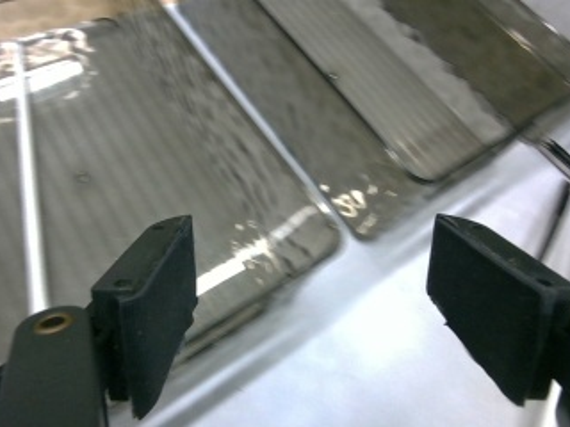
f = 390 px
- Ranking pixel 143,207 and pixel 230,102 by distance from the camera, which comes out farther?
- Pixel 143,207
- Ranking pixel 398,335 and pixel 367,95 by distance from the camera, which comes out farther?
- Pixel 367,95
- Ranking pixel 9,237 and pixel 246,66 by distance from the camera, which comes out farther?
- Pixel 246,66
- From this vantage point, how far off is pixel 405,298?
- Approximately 9.4 inches
- How much distance lies between pixel 143,207 and pixel 367,95, point to point?
- Approximately 7.7 inches
